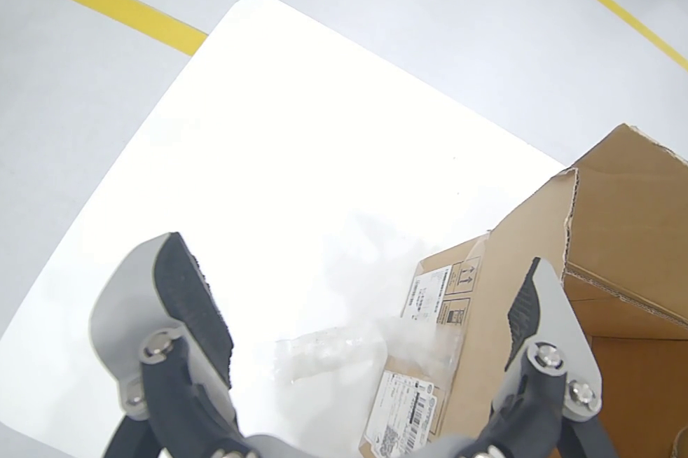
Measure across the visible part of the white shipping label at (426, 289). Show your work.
True size ≈ 5.9 cm
Opposite edges: (418, 320), (432, 271)
Size in the image = sqrt((432 - 418)^2 + (320 - 271)^2) = 51 px
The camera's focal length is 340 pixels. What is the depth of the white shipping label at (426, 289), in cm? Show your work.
Depth = focal length * true size / size in the image = 340 * 5.9 / 51 = 39.3 cm
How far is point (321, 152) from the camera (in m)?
0.438
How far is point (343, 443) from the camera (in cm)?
37.4
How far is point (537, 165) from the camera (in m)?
0.527
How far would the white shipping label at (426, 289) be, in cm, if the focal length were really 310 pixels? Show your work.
Depth = focal length * true size / size in the image = 310 * 5.9 / 51 = 35.9 cm
